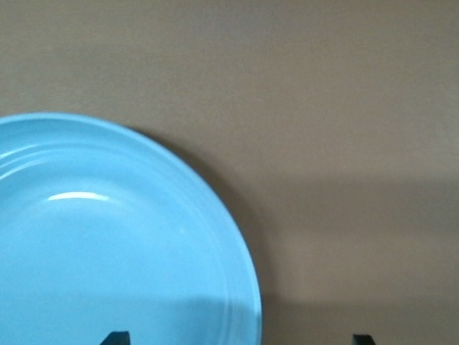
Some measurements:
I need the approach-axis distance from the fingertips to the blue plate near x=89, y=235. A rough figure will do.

4 cm

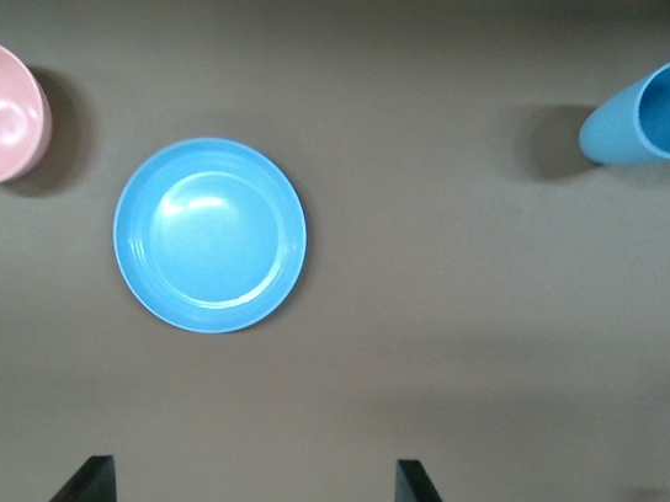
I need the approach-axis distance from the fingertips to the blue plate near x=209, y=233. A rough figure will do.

36 cm

